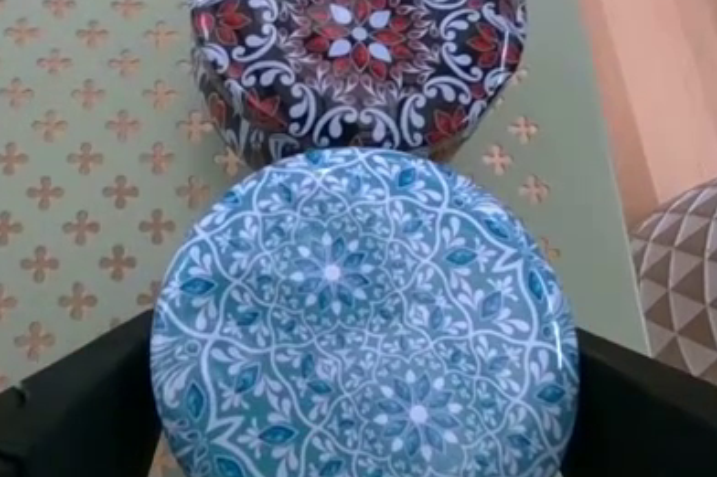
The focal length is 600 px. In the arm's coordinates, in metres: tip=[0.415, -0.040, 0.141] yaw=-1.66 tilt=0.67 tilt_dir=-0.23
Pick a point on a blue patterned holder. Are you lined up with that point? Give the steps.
Blue patterned holder: pixel (364, 351)
Going straight down, the gripper lands at: (355, 342)
Error right in the image ≈ -0.004 m
Error up in the image ≈ -0.004 m
Image right, in the arm's axes = (cos(yaw), sin(yaw)) = (cos(-1.66), sin(-1.66)) = (-0.089, -0.996)
Image up, in the arm's axes = (-sin(yaw), cos(yaw)) = (0.996, -0.089)
Move = error right · image right + error up · image up = -0.004 · (-0.089, -0.996) + (-0.004) · (0.996, -0.089) = (-0.004, 0.004) m
Target = tip + move = (0.415, -0.040) + (-0.004, 0.004) = (0.411, -0.036) m
Distance to move = √((-0.004)² + 0.004²) = 0.006 m
Lined up (within 0.02 m)? 0.006 < 0.02, so yes
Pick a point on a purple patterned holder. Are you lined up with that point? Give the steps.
Purple patterned holder: pixel (355, 22)
Going straight down, the gripper lands at: (355, 342)
Error right in the image ≈ -0.003 m
Error up in the image ≈ 0.053 m
Image right, in the arm's axes = (cos(yaw), sin(yaw)) = (cos(-1.66), sin(-1.66)) = (-0.089, -0.996)
Image up, in the arm's axes = (-sin(yaw), cos(yaw)) = (0.996, -0.089)
Move = error right · image right + error up · image up = -0.003 · (-0.089, -0.996) + 0.053 · (0.996, -0.089) = (0.053, -0.002) m
Target = tip + move = (0.415, -0.040) + (0.053, -0.002) = (0.468, -0.042) m
Distance to move = √(0.053² + (-0.002)²) = 0.053 m
Lined up (within 0.02 m)? 0.053 ≥ 0.02, so no
